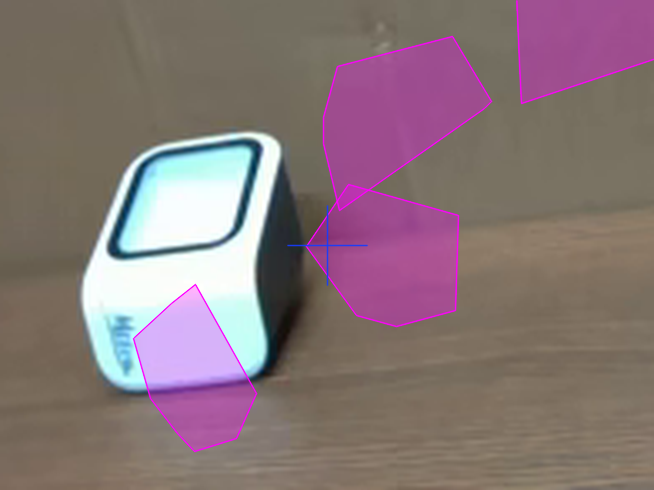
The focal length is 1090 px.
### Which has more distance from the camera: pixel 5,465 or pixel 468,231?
pixel 468,231

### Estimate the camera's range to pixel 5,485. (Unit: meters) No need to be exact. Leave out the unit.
0.51

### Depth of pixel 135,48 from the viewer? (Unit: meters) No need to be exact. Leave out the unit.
0.66

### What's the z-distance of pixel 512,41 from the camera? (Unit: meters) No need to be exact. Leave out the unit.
0.59

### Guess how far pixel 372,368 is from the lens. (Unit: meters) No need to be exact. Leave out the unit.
0.52

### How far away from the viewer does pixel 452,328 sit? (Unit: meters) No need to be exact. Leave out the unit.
0.53

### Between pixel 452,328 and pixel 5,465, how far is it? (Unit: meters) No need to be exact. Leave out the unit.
0.22

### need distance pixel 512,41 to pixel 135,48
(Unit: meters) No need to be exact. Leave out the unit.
0.22

